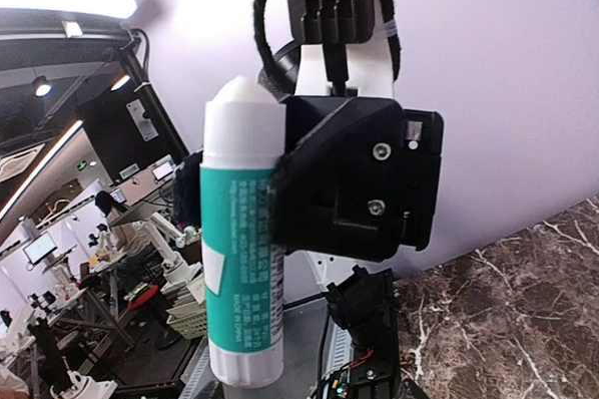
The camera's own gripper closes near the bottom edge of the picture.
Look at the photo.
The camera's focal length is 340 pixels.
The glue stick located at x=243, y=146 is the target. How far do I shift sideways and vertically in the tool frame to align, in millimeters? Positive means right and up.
[-15, 70]
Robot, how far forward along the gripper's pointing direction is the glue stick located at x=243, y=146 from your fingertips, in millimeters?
14
